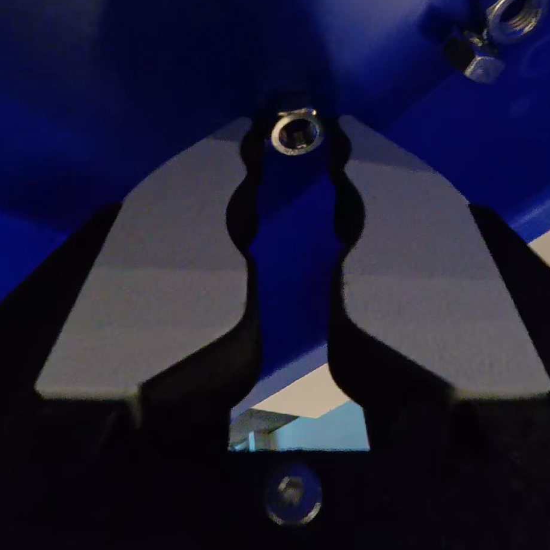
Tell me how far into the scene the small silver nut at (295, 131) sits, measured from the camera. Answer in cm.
13.5 cm
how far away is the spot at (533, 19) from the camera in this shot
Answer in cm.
10.6 cm
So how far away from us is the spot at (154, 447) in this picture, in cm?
6.8 cm
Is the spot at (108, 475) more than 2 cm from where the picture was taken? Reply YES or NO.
YES
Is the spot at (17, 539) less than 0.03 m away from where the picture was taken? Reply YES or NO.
NO
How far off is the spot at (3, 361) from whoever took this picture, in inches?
2.9 in
